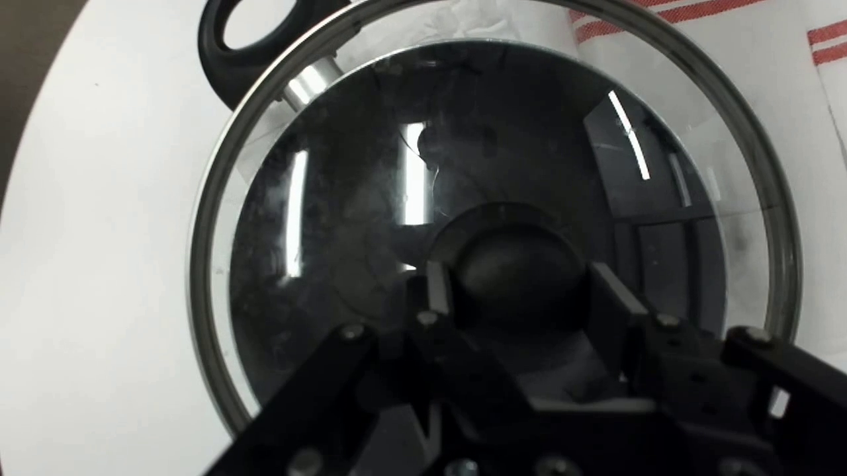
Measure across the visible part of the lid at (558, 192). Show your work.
Real size ≈ 24.4 cm
Opposite edges: (194, 225), (781, 173)
Size in the image = sqrt((781 - 194)^2 + (225 - 173)^2) = 589 px
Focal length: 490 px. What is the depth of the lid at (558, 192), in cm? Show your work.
Distance from the camera = focal length * real size / size in the image = 490 * 24.4 / 589 = 20.3 cm
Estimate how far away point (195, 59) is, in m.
0.339
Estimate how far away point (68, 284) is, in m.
0.345
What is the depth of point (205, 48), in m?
0.238
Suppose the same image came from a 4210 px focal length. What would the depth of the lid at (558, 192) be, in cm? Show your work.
Distance from the camera = focal length * real size / size in the image = 4210 * 24.4 / 589 = 174.4 cm
